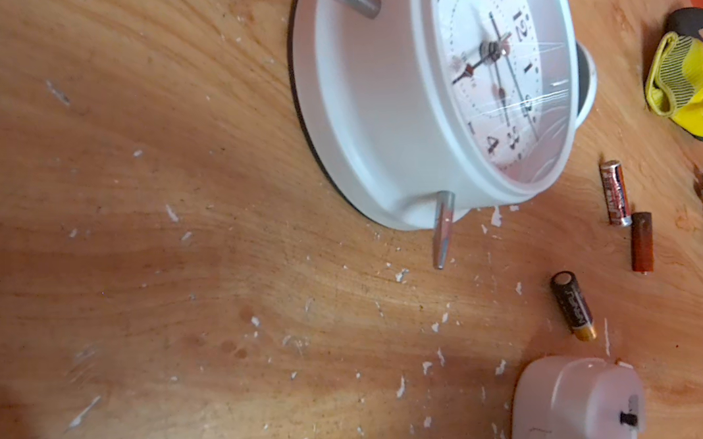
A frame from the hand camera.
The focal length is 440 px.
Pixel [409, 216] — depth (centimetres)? 17.3 centimetres
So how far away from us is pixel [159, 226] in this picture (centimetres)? 12.2 centimetres
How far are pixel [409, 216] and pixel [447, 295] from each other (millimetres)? 58 millimetres
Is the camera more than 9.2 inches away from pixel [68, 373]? No
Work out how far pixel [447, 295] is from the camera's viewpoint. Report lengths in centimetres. 21.3 centimetres
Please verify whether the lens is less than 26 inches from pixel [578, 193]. Yes
